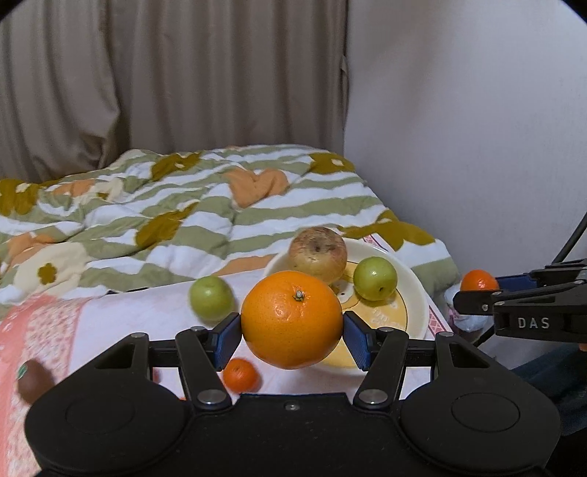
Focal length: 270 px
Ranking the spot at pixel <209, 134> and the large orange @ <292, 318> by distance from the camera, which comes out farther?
The spot at pixel <209, 134>.
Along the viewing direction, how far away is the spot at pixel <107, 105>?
85.9 centimeters.
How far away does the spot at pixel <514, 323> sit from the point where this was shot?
11.5 centimeters.
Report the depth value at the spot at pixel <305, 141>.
142.6 centimeters.
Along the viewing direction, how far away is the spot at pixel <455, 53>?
52.6 centimeters.
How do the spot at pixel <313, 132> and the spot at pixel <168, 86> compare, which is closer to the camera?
The spot at pixel <168, 86>.
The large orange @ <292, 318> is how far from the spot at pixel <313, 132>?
145.3 centimeters.
